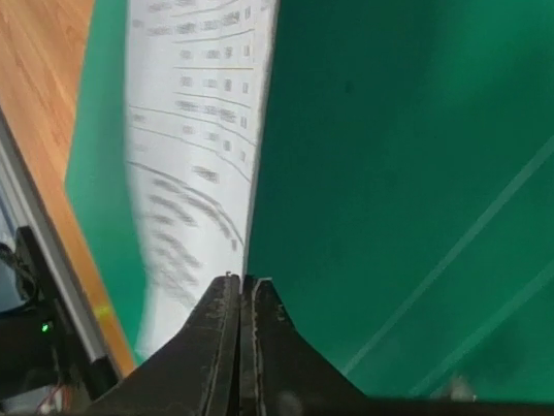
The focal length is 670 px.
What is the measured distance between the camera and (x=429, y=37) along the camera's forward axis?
0.556 feet

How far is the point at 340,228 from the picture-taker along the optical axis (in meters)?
0.215

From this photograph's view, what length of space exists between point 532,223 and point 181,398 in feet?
0.353

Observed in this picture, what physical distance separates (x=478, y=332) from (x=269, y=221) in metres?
0.094

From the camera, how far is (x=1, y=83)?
0.538 m

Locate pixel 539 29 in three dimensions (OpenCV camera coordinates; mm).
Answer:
(56, -38, 146)

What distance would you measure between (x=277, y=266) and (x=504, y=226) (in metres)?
0.104

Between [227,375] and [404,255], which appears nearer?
[227,375]

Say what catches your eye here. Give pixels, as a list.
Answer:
- paper [201, 74]

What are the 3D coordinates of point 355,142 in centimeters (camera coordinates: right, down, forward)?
(2.3, -1.9, 20.0)

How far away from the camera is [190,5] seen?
23.9cm

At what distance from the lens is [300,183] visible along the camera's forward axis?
22.6 cm

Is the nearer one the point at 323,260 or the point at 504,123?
the point at 504,123

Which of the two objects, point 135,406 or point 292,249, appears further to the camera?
point 292,249

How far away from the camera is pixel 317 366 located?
0.298 ft

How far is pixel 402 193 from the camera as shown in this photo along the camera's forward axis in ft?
0.620

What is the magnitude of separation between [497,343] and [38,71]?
1.230 feet

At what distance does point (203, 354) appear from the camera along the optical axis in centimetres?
9.4
